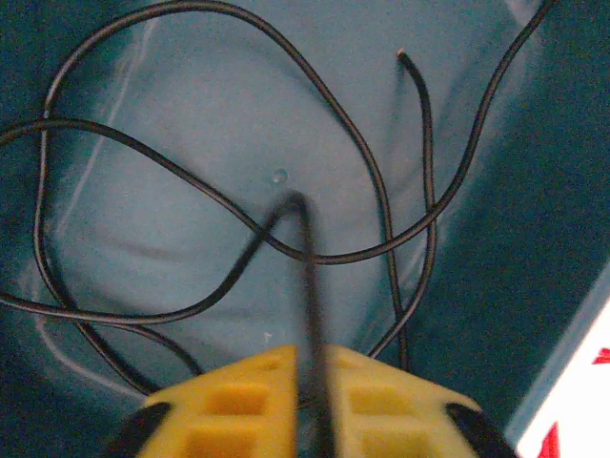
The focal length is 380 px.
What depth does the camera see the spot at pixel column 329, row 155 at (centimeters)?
14 centimeters.
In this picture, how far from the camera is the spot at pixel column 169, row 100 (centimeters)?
13 centimeters.
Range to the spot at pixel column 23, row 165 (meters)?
0.12 meters.
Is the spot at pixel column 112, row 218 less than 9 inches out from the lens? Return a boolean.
True
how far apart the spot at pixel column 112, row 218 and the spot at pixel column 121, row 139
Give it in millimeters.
30 millimeters.
